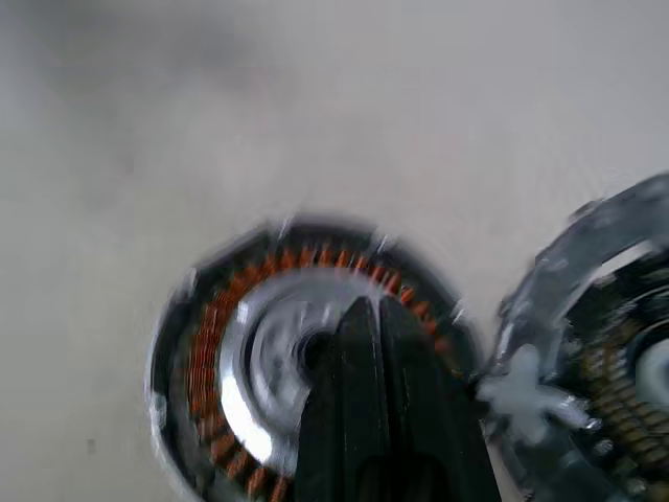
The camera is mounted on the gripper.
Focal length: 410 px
pixel 511,466 depth (from camera) - 10 cm
estimated 3D distance, pixel 243,345 to pixel 510,428 - 7 cm
pixel 388,287 to pixel 338,342 depth separation - 3 cm
pixel 510,428 observed depth - 10 cm
closest to lens, pixel 323,404 or pixel 549,328 - pixel 323,404
Distance (pixel 323,404, pixel 388,287) - 4 cm
